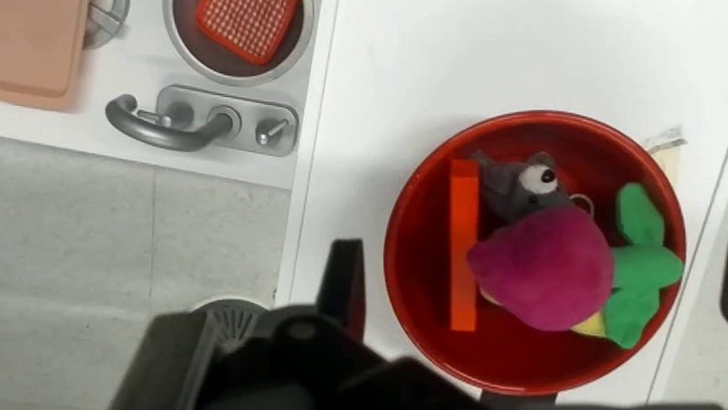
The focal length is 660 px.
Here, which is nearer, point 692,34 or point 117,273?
point 692,34

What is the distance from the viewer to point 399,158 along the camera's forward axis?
1.277ft

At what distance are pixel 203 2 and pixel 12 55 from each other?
211 millimetres

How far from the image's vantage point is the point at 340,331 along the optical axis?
0.117 meters

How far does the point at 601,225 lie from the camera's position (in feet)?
1.209

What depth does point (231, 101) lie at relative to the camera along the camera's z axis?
0.773 meters

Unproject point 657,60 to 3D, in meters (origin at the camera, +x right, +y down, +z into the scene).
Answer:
(0.167, -0.083, 0.364)

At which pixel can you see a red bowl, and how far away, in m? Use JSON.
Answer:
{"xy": [420, 265], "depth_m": 0.370}

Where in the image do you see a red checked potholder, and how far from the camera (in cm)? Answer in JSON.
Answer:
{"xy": [248, 5], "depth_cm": 76.5}

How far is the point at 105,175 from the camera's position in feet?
4.314

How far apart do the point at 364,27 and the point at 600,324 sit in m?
0.207

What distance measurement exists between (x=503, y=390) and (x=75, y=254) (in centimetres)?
118.9

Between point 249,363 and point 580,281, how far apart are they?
222mm

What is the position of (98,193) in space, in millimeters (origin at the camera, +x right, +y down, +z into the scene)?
(-505, -23, 1327)

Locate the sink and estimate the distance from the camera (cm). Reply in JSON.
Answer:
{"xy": [186, 33], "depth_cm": 76.7}

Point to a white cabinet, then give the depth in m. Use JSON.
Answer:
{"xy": [564, 38], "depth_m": 0.364}

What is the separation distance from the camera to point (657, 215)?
33.9 cm

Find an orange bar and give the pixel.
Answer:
[459,249]

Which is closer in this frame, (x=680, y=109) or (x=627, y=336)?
(x=627, y=336)

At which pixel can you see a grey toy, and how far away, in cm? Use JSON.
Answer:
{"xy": [509, 204], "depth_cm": 34.9}

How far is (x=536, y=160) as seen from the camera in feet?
1.155

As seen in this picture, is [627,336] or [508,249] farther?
[627,336]

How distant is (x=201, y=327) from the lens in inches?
4.60
